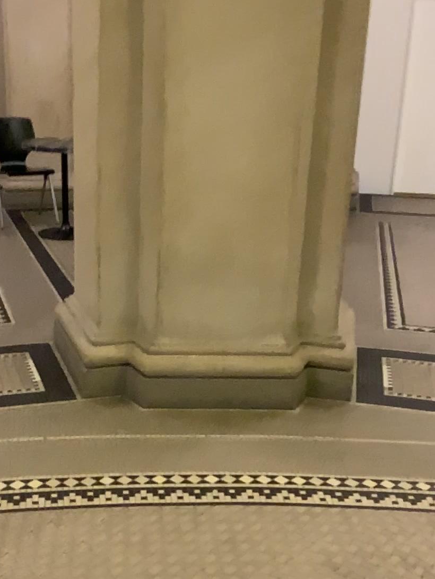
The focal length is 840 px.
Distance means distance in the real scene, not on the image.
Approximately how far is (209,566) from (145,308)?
4.38 feet

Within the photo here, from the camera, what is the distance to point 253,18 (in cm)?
321

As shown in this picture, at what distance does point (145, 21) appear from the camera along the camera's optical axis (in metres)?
3.23

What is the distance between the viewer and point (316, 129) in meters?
3.40

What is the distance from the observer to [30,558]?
2467 mm

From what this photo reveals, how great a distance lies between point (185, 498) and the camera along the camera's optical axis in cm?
286

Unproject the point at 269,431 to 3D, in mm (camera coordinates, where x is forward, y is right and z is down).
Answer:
(3336, 204, 563)

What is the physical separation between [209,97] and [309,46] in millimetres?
432

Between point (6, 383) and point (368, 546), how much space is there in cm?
177

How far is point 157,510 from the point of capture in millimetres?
2776

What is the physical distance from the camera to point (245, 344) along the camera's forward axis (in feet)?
11.8

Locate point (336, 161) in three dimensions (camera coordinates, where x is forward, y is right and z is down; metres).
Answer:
(3.46, 0.48, -0.52)

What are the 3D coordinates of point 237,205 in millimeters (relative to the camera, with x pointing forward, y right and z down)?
(3415, 79, -342)

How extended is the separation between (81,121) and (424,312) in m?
2.36

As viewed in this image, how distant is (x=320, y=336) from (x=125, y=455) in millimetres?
1142

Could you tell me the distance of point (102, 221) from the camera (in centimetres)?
361

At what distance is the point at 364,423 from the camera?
3511 millimetres
